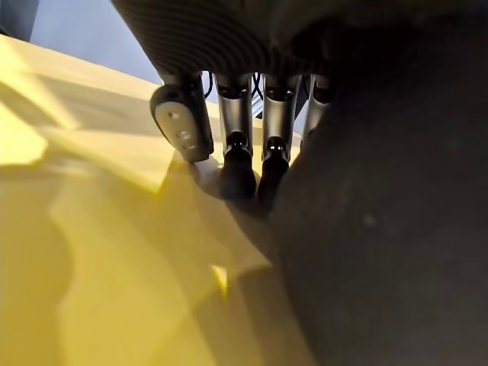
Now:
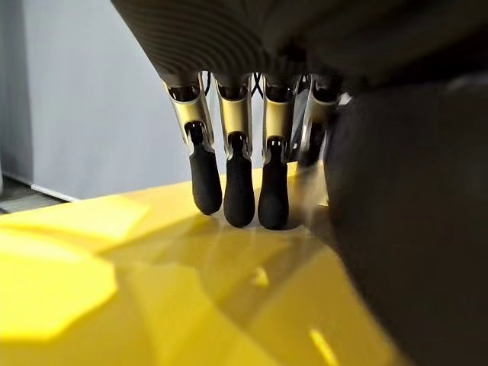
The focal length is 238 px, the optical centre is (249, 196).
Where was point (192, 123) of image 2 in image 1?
moved
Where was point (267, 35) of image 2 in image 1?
on the gripper
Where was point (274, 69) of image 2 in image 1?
on the gripper
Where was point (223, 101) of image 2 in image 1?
on the gripper
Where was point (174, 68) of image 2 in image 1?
on the gripper
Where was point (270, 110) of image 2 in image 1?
on the gripper
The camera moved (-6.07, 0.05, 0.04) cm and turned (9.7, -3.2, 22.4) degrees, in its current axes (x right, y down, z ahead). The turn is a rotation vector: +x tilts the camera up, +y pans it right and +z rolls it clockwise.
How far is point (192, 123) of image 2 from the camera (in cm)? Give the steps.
Same point in image 1: it moved, so can't triangulate
Depth ≈ 11.7 cm
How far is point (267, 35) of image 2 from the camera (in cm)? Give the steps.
Same point in image 1: it moves with the camera, so can't triangulate
Depth ≈ 6.4 cm
